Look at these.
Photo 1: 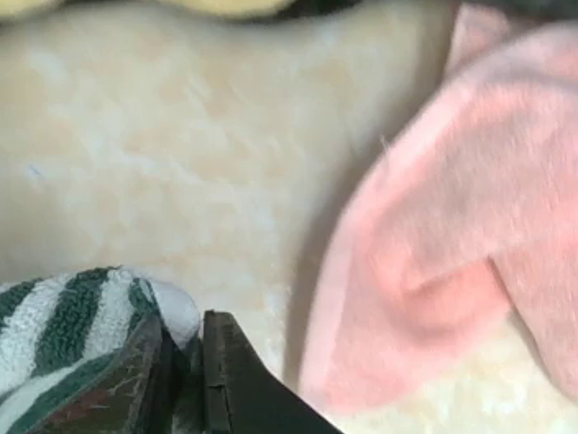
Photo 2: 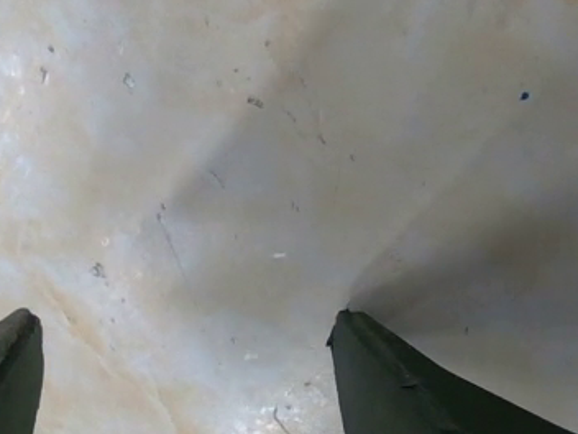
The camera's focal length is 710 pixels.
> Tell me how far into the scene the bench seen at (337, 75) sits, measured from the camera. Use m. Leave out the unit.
0.131
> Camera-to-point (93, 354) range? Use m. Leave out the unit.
0.190
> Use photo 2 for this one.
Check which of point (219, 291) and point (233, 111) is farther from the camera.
point (219, 291)
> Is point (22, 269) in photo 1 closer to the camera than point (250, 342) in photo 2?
Nope
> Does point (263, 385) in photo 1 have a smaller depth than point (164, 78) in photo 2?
Yep
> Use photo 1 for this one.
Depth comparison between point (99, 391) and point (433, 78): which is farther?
point (433, 78)
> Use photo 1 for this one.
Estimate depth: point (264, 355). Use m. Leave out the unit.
0.358
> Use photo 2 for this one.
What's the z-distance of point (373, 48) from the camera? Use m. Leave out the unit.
0.126
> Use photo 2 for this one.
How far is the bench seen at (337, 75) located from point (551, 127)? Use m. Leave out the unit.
0.037
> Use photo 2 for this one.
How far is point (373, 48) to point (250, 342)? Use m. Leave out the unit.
0.076
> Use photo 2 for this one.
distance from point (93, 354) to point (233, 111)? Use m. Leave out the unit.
0.087
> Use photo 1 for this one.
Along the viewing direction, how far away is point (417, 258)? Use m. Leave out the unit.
0.354
